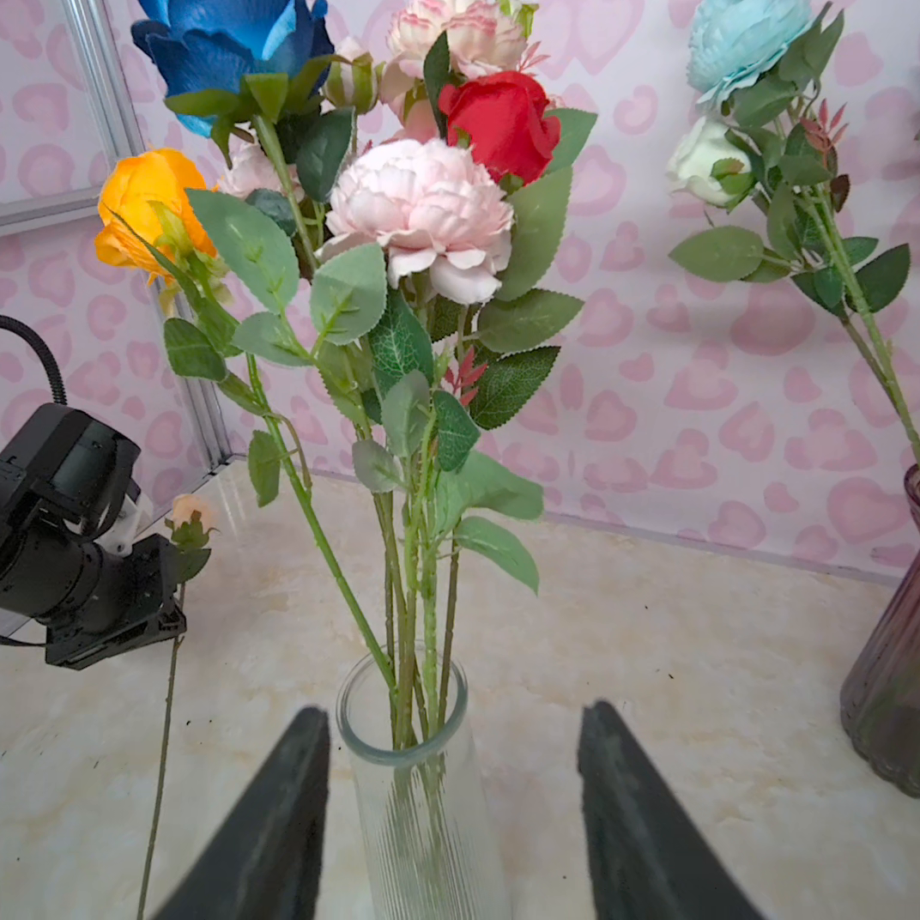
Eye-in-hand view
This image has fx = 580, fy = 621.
Q: Horizontal and vertical move so the jaws point at the green stem at (818, 206)? (in millimeters)
A: right by 243, up by 29
Q: Needed: the hand-frame displacement taking the fingertips to the blue rose at (228, 24). (in millimeters)
A: left by 74, up by 109, forward by 173
Q: how far the orange rose at (142, 196) from gripper fingers
(in millimeters) Digits only.
A: 303
Q: how far ahead along the gripper direction is the green stem at (818, 206)
(in millimeters) Digits only.
A: 323
